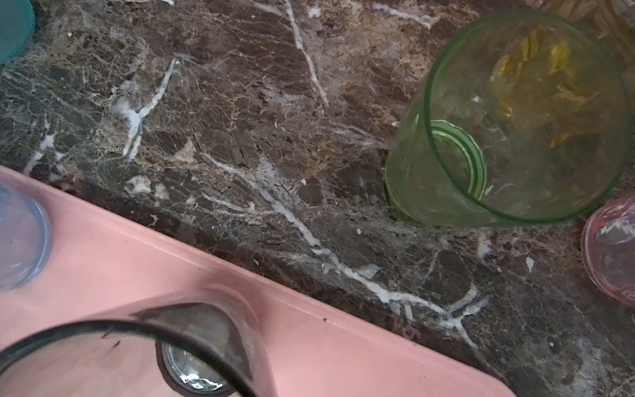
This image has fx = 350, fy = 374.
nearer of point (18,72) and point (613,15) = Point (613,15)
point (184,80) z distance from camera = 235 mm
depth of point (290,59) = 245 mm
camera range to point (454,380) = 217 mm
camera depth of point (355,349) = 214 mm
